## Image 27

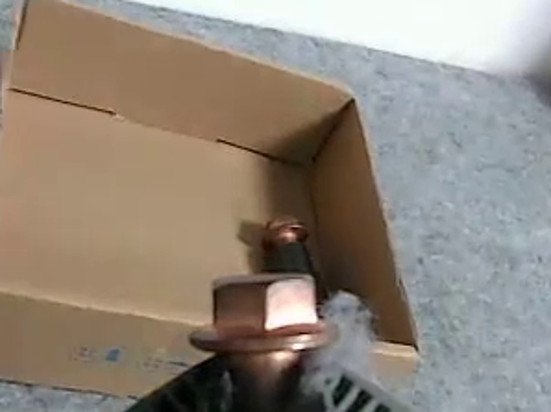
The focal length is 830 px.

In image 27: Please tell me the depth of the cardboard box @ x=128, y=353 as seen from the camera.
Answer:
271 mm
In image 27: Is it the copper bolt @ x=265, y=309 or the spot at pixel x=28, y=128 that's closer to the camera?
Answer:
The copper bolt @ x=265, y=309
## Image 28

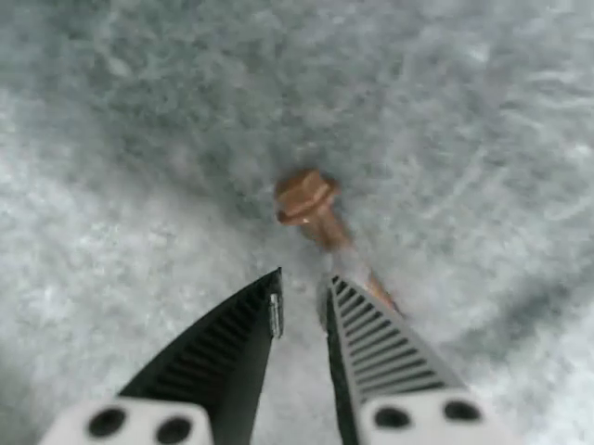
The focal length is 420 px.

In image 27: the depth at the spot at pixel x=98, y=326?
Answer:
257 mm
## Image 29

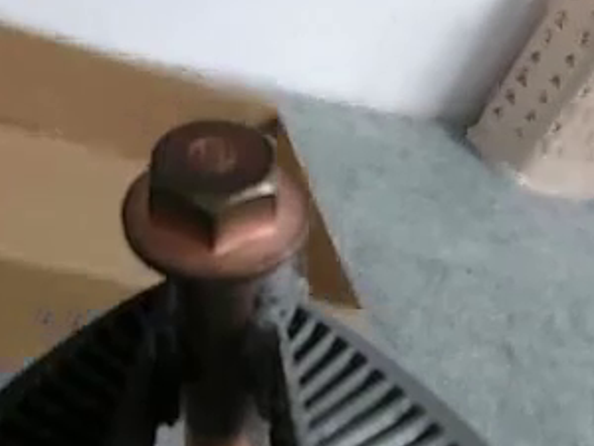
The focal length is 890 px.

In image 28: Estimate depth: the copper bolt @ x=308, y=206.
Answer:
123 mm
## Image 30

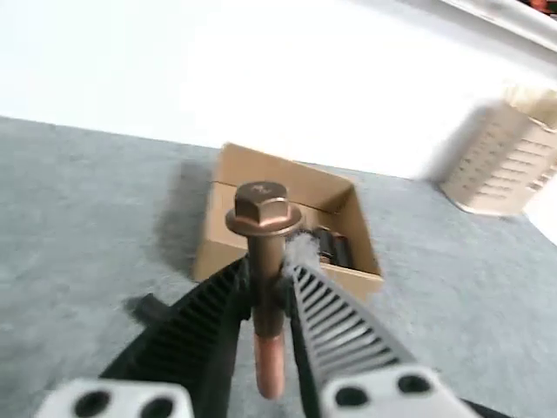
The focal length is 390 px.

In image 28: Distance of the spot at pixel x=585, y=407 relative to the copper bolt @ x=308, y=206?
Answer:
146 mm
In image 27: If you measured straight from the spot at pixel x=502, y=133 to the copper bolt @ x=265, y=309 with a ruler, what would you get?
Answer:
461 mm
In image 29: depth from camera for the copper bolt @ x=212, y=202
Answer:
96 mm
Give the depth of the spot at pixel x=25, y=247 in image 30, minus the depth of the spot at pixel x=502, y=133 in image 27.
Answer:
-265 mm
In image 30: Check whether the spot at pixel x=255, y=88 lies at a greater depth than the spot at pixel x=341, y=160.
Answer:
Nope
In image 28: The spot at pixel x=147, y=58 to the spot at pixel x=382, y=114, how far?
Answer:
68 mm
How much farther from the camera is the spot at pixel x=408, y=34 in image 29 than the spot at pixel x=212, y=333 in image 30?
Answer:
520 mm
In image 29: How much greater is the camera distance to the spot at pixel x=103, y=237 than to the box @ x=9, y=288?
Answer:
102 mm
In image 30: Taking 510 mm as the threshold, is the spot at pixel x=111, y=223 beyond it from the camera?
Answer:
Nope
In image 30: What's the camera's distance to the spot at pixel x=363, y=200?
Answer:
536 mm
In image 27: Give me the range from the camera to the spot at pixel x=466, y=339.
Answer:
390 mm
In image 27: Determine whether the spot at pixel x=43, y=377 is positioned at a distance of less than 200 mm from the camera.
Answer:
Nope
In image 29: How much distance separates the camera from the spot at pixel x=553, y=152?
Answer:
652 mm
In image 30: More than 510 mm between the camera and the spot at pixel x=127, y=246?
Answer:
Nope
